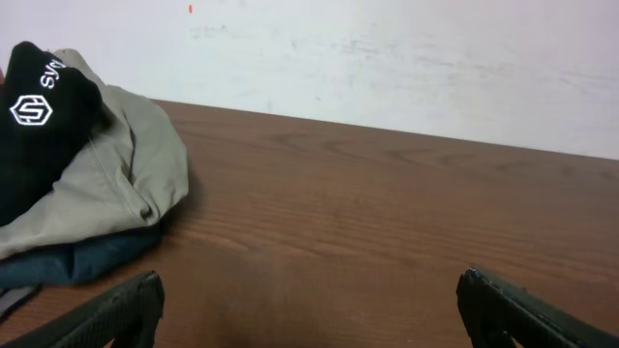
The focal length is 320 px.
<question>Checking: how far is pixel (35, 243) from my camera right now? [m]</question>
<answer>~0.207 meters.</answer>
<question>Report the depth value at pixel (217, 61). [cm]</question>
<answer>~56.7 centimeters.</answer>
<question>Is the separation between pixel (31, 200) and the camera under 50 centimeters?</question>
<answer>Yep.</answer>
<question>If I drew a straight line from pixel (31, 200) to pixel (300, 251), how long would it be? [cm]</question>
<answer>~22.5 centimeters.</answer>
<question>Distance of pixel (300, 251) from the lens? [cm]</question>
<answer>~32.5 centimeters.</answer>
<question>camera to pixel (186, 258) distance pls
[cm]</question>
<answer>~29.7 centimeters.</answer>
